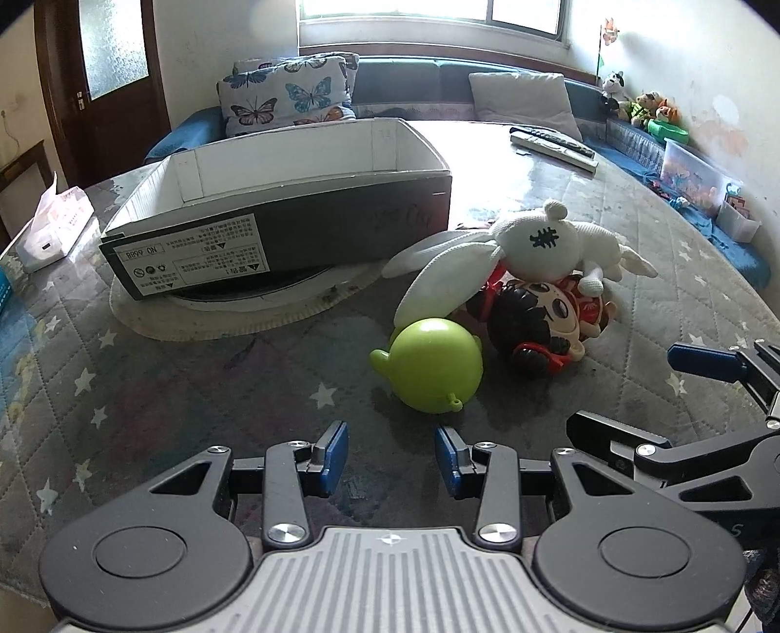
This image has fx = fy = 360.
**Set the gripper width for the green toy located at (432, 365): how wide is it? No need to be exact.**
5 cm

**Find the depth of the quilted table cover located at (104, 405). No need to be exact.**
20 cm

